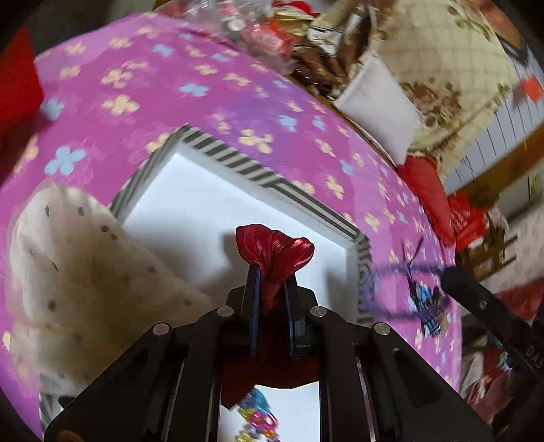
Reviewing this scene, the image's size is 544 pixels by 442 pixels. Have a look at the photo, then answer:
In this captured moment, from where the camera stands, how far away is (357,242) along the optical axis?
0.746 feet

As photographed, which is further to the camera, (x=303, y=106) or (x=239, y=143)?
(x=303, y=106)

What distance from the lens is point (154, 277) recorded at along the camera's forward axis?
0.098m

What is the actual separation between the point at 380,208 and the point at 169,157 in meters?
0.369

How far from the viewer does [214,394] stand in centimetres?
4.2

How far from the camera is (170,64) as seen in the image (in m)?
0.233

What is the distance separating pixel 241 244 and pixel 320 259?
11.9 centimetres

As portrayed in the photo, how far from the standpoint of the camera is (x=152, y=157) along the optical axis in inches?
4.99

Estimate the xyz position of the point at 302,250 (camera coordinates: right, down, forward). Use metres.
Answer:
(0.018, 0.015, 0.114)

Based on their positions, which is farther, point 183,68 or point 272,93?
point 272,93

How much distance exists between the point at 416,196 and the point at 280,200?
0.671 metres

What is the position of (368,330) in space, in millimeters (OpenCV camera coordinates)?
(38, 41, 66)

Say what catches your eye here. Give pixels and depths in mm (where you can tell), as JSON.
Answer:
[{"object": "bracelet", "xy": [394, 289]}, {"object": "cream dotted cloth", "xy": [85, 272]}, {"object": "striped-rimmed box", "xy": [238, 163], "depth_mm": 176}, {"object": "shiny red fabric pouch", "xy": [277, 253], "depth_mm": 115}]

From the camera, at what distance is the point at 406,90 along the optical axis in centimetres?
66.9

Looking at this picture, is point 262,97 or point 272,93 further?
point 272,93

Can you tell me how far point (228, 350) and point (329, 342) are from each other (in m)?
0.036

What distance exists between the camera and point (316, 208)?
20.3 cm

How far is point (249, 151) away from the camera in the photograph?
9.28 inches
